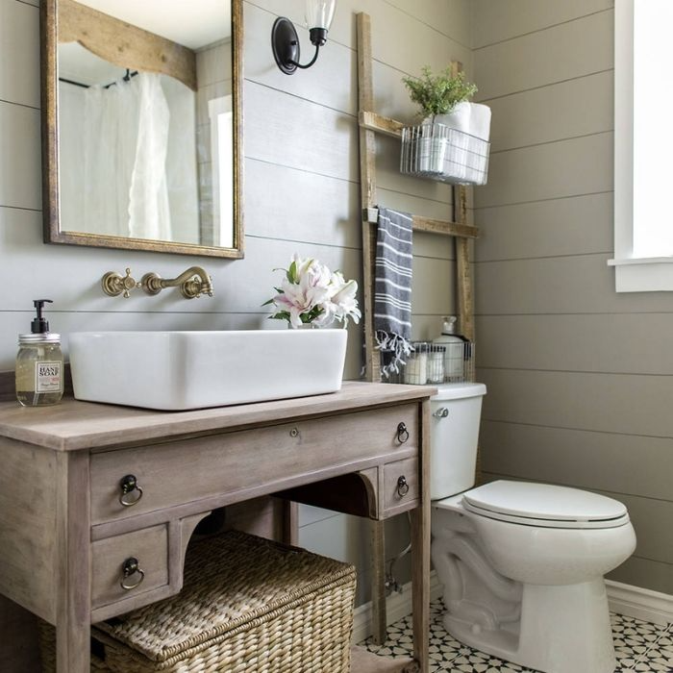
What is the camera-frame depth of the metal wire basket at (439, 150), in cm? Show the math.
Edge pixels: (401, 144), (489, 162)
Actual size across the view ≈ 29.0 cm
Size in pixels = √((489 − 401)² + (162 − 144)²) = 90 px
Focal length ≈ 680 px
Depth = focal length × actual size ÷ size in pixels = 680 × 29.0 ÷ 90 = 219.1 cm
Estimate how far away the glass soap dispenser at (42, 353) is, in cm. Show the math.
Edge pixels: (40, 299), (39, 405)
Actual size across the view ≈ 19.6 cm
Size in pixels = √((40 − 39)² + (405 − 299)²) = 106 px
Depth = focal length × actual size ÷ size in pixels = 680 × 19.6 ÷ 106 = 125.7 cm
